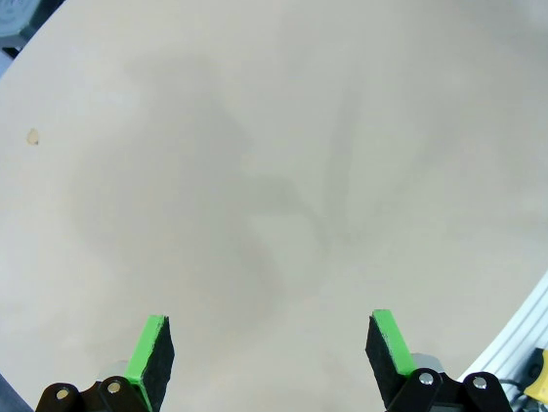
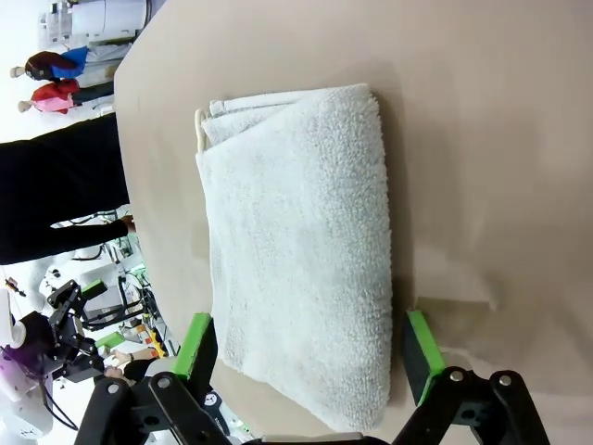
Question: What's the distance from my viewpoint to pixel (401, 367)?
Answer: ~16.0 centimetres

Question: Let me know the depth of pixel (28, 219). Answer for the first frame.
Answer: ~30.3 centimetres

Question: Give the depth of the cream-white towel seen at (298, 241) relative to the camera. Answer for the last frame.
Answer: ~16.2 centimetres

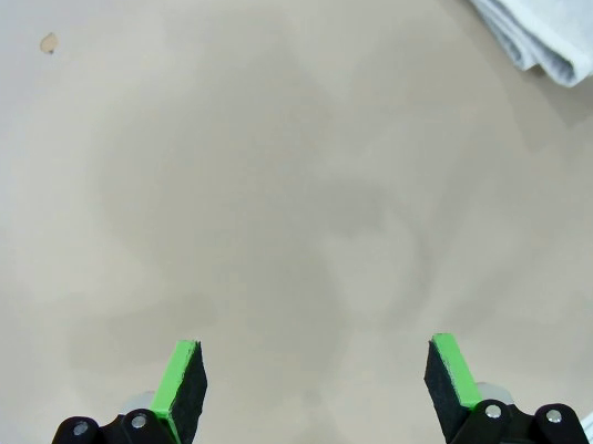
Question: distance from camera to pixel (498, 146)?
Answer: ~25.0 centimetres

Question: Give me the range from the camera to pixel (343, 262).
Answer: ~25.4 centimetres

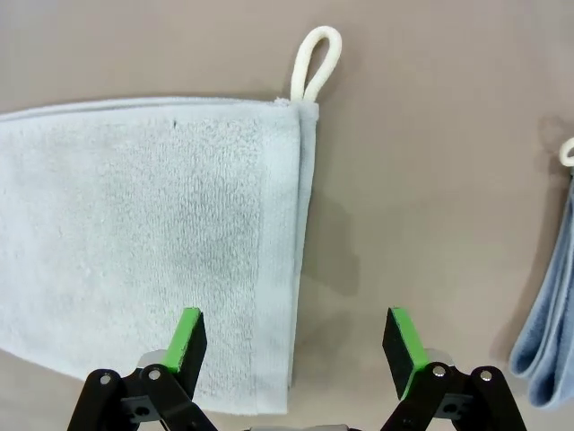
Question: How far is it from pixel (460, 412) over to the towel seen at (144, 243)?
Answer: ~16.0 centimetres

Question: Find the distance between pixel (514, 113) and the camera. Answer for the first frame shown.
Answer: ~30.6 centimetres

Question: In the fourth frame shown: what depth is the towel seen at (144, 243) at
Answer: ~15.8 centimetres

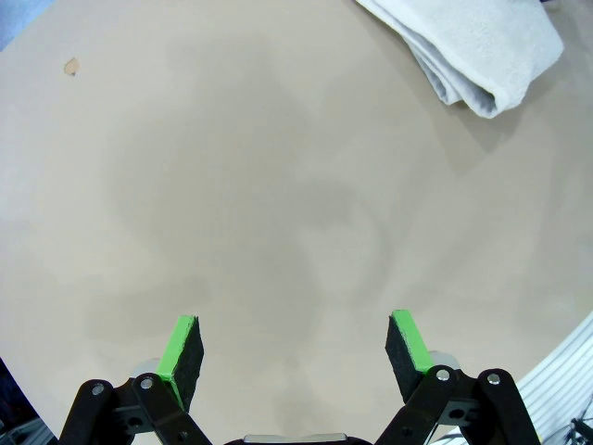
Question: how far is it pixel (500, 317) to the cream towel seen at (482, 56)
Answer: ~23.9 centimetres

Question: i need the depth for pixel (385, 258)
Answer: ~25.9 centimetres

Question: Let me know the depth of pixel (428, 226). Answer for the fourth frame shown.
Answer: ~15.4 centimetres

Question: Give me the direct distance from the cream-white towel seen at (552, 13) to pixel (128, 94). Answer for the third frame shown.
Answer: ~30.8 centimetres

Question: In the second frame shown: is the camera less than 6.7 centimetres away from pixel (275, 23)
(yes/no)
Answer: No

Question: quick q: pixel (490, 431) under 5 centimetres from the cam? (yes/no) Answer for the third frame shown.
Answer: No

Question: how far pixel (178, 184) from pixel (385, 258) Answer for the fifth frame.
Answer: ~17.1 centimetres

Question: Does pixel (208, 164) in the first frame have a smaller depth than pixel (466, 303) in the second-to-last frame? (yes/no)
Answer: No

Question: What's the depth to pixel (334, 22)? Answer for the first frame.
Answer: ~30.4 centimetres

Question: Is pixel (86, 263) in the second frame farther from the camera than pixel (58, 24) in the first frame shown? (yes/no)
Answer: Yes

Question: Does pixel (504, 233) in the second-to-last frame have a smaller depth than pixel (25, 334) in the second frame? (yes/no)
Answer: Yes

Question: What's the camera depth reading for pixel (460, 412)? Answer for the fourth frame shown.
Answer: ~8.2 centimetres

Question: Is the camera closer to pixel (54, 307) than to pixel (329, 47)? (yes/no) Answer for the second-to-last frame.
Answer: No

